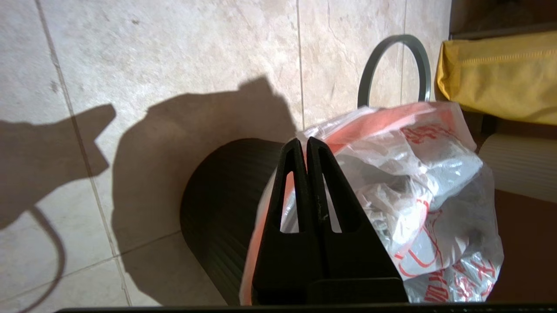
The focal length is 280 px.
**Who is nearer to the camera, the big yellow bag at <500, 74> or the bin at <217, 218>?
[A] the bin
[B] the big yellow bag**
A

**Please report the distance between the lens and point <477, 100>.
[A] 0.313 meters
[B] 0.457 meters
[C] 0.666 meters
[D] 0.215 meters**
C

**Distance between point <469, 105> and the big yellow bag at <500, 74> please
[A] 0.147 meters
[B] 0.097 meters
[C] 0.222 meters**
B

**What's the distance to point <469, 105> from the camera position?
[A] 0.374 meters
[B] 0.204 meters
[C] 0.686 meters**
C

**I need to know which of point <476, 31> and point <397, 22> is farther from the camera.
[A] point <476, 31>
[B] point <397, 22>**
A

